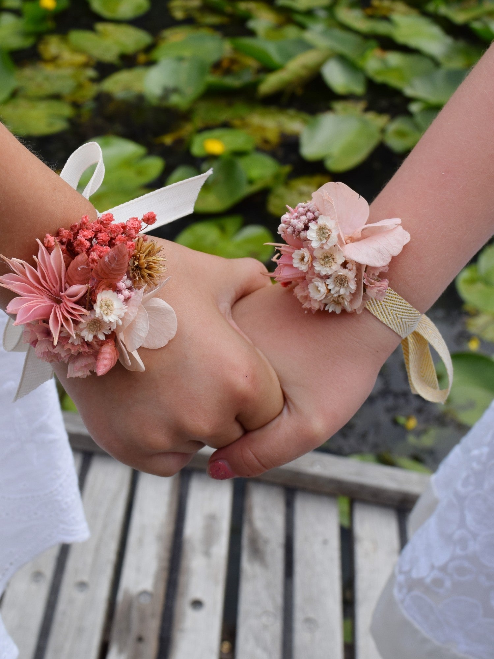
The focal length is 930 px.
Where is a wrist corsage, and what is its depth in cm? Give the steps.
Pixel: (355, 275)
Opposite edges: (298, 204), (448, 392)
Size in pixels = √((448 − 298)² + (392 − 204)²) = 241 px
Physical size ≈ 9.4 cm
Depth = focal length × physical size / size in pixels = 930 × 9.4 / 241 = 36.3 cm
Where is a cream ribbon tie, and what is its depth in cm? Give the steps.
Pixel: (151, 201)
Opposite edges: (15, 398), (208, 169)
Size in pixels = √((208 − 15)² + (398 − 169)²) = 299 px
Physical size ≈ 11.9 cm
Depth = focal length × physical size / size in pixels = 930 × 11.9 / 299 = 37.0 cm
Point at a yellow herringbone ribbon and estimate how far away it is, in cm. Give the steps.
Pixel: (415, 344)
Opposite edges: (386, 290), (444, 400)
Size in pixels = √((444 − 386)² + (400 − 290)²) = 124 px
Physical size ≈ 5.4 cm
Depth = focal length × physical size / size in pixels = 930 × 5.4 / 124 = 40.5 cm
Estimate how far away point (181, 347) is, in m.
0.35
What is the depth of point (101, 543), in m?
0.52
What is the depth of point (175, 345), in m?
0.35
